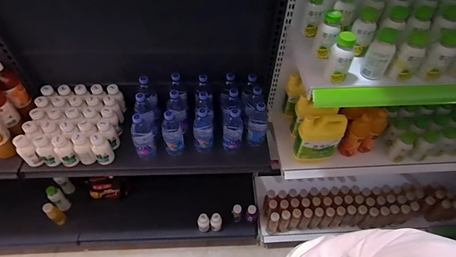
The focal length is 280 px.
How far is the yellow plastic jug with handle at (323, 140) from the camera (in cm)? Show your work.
Edges: (295, 137), (342, 137)
Real size ≈ 16.4 cm
Apparent size = 342 − 295 = 47 px
Distance from the camera = focal length × real size / apparent size = 280 × 16.4 / 47 = 97.7 cm
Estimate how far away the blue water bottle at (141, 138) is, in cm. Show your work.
Edges: (135, 113), (148, 158)
Real size ≈ 15.9 cm
Apparent size = √((148 − 135)² + (158 − 113)²) = 47 px
Distance from the camera = focal length × real size / apparent size = 280 × 15.9 / 47 = 94.7 cm
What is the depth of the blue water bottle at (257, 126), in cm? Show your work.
Edges: (261, 102), (253, 145)
Real size ≈ 16.1 cm
Apparent size = √((261 − 253)² + (145 − 102)²) = 44 px
Distance from the camera = focal length × real size / apparent size = 280 × 16.1 / 44 = 102.5 cm
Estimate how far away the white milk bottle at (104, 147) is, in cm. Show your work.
Edges: (94, 133), (109, 164)
Real size ≈ 11.7 cm
Apparent size = √((109 − 94)² + (164 − 133)²) = 34 px
Distance from the camera = focal length × real size / apparent size = 280 × 11.7 / 34 = 96.4 cm
